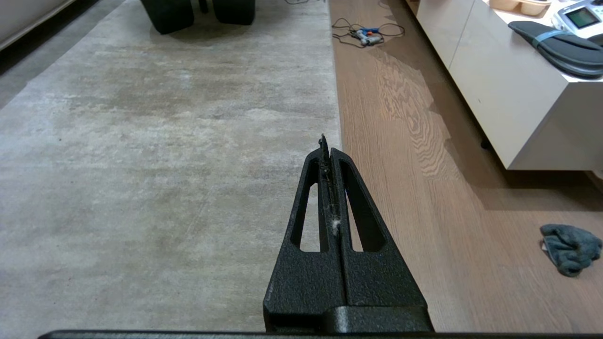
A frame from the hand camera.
the cloth at [569, 247] distance from lens (feet)	2.6
the spot at pixel [445, 92] depth (from camera) (feet)	4.4
farther from camera (the spot at pixel [236, 106] vs the spot at pixel [409, 67])	spot at pixel [409, 67]
the spot at pixel [200, 115] depth from viewpoint (feet)	4.1
